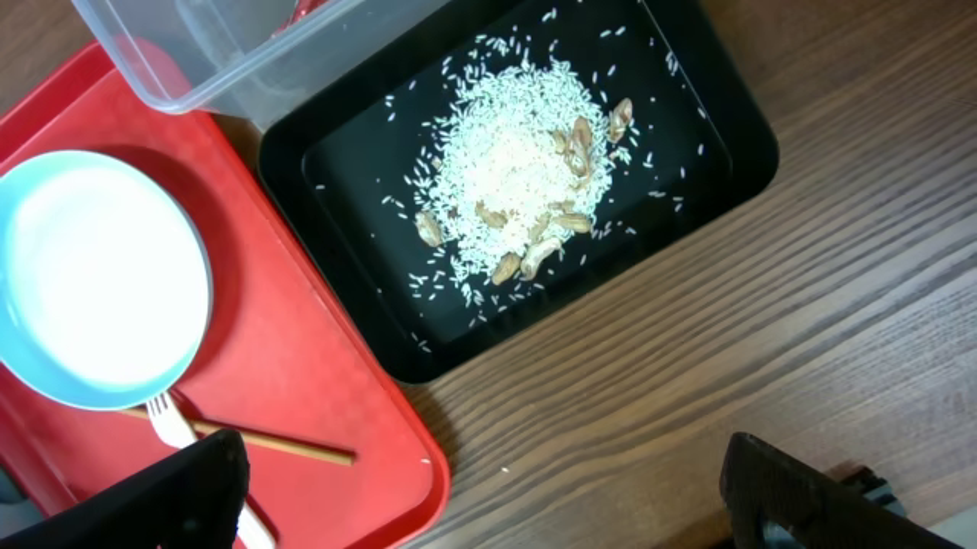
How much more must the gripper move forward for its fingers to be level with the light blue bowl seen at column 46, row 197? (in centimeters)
Approximately 27.2cm.
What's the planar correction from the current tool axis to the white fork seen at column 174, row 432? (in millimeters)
Left: 232mm and down: 189mm.
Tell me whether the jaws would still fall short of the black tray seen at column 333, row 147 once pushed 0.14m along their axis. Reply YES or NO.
YES.
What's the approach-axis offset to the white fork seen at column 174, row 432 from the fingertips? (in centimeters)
Approximately 21.1cm.
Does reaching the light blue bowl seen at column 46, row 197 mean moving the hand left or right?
Left.
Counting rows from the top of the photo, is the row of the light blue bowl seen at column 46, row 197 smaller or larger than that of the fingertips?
Smaller.
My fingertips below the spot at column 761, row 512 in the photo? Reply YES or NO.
NO.
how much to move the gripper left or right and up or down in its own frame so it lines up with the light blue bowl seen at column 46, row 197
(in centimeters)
Left: 31.9cm and down: 2.6cm.
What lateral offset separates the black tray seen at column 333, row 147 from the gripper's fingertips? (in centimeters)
Left: 10.5cm.
